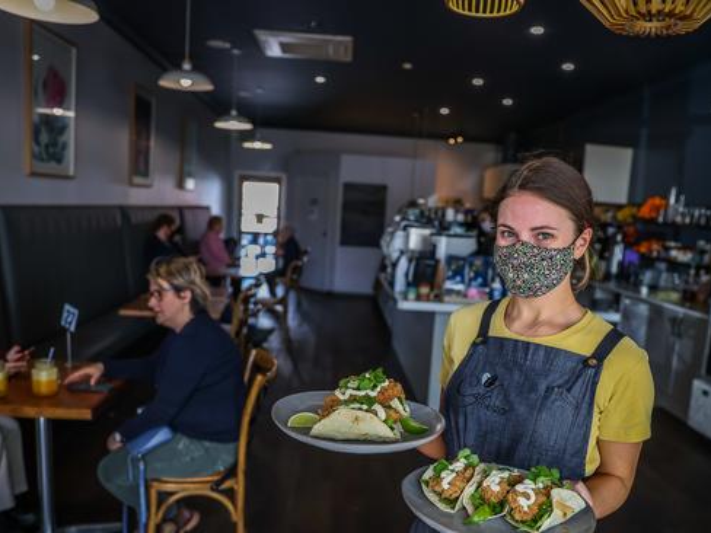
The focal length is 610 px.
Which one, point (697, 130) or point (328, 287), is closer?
point (697, 130)

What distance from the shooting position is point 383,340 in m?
7.54

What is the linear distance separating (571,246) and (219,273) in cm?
673

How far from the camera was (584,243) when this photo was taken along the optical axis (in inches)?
49.7

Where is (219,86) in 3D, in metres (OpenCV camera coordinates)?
(-1.99, -2.63, 8.95)

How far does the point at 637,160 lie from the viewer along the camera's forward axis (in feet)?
23.6

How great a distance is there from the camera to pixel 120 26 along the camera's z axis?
595 centimetres

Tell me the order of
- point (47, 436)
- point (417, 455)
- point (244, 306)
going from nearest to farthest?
point (47, 436), point (417, 455), point (244, 306)

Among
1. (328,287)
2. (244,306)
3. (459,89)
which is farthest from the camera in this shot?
(328,287)

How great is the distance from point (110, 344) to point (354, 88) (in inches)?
196

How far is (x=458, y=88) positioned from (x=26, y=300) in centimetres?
564

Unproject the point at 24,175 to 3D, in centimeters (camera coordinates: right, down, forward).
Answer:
(-239, -66, 447)

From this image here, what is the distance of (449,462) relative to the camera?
47.4 inches

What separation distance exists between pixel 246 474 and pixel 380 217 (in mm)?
8253

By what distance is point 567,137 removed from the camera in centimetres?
953

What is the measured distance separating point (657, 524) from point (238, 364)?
2.43 m

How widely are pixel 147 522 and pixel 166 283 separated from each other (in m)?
0.97

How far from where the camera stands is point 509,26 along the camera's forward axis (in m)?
5.11

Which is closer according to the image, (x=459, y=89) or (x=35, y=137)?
(x=35, y=137)

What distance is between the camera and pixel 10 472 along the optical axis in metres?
2.89

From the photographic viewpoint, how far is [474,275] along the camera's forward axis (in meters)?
4.85

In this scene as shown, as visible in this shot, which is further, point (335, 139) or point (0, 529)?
point (335, 139)

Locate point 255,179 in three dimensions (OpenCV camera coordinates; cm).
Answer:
(-217, -189, 1331)
